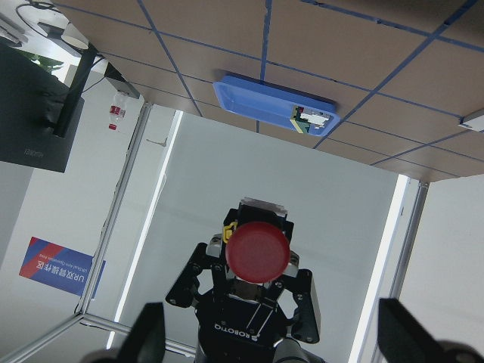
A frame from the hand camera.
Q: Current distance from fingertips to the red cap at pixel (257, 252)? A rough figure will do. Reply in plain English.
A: The Euclidean distance from the gripper fingertips to the red cap at pixel (257, 252) is 2in.
